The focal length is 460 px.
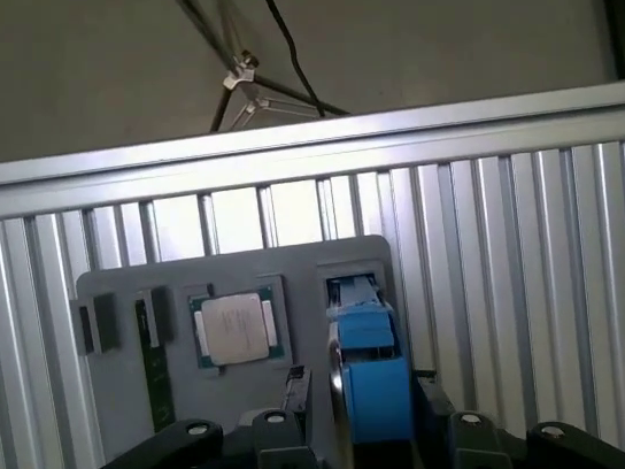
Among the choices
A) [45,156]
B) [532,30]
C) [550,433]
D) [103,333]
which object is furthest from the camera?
[532,30]

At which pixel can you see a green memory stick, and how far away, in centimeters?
(155, 361), 28.1 centimeters

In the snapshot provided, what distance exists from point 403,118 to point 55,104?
3.663 feet

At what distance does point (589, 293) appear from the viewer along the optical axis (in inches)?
11.53

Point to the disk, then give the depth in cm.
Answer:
(371, 361), 14.2 cm

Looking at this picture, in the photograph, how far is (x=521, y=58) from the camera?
3.538 feet

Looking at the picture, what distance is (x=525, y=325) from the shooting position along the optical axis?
0.294m

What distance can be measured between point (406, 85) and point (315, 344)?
930mm

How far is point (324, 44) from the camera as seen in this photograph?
1095 millimetres

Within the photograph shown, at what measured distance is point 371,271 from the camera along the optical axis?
26.9cm

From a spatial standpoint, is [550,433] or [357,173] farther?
[357,173]

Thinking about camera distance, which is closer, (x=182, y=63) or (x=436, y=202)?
(x=436, y=202)

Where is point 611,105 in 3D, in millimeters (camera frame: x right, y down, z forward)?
(197, -85, 295)

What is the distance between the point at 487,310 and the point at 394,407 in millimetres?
181

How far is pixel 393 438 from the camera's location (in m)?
0.138

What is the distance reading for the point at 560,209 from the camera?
294 mm

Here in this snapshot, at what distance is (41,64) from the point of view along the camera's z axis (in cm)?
114.3

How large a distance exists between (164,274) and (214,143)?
90mm

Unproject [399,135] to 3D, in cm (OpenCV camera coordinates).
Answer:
(5.7, -6.5, 29.8)
